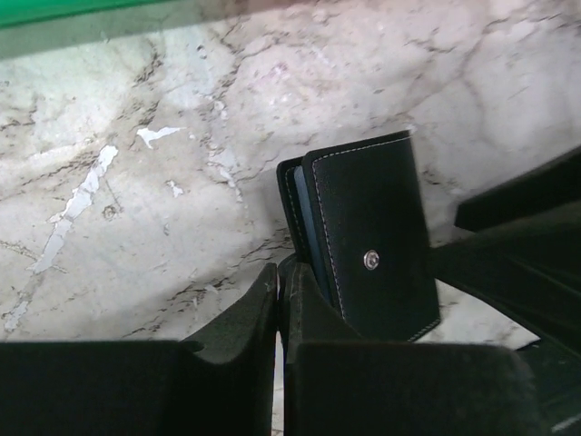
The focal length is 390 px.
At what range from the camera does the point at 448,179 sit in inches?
8.66

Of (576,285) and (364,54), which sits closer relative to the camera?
(576,285)

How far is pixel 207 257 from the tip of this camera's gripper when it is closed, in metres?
0.056

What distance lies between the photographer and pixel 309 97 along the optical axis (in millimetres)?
195

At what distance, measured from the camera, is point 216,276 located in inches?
7.56

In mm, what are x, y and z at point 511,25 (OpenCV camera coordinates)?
(127, -110, 221)

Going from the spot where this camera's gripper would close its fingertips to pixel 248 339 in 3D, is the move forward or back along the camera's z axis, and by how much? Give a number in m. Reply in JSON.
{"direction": "back", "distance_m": 0.071}

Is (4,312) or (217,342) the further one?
(4,312)

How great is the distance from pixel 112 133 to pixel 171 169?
2.9cm

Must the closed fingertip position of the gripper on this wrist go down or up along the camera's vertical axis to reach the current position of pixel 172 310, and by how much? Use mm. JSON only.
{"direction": "down", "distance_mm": 23}

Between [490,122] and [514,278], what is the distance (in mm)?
112

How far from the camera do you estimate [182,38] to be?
17.8 cm

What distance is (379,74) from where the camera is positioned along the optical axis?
203 millimetres

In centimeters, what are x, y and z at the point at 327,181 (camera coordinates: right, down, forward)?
(1.6, -1.5, 16.6)

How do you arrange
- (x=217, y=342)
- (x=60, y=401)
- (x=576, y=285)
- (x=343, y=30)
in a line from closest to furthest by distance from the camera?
(x=60, y=401), (x=217, y=342), (x=576, y=285), (x=343, y=30)

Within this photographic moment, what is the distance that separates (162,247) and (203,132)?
0.186 feet

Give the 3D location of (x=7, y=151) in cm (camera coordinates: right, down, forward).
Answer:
(-11.6, -2.7, 16.5)

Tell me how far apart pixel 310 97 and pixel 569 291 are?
137 millimetres

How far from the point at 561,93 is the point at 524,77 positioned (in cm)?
3.0

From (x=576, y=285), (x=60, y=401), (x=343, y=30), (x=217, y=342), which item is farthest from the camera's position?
(x=343, y=30)

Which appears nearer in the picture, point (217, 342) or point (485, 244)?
point (217, 342)

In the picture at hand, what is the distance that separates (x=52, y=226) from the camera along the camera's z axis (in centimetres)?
17.2

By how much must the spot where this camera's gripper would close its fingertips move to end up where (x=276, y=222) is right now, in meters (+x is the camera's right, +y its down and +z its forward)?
(-0.005, -0.018, 0.048)

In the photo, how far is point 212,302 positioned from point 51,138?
0.101 m

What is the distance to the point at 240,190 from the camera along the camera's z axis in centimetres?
19.1

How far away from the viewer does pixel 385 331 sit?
0.186m

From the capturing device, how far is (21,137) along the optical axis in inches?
6.53
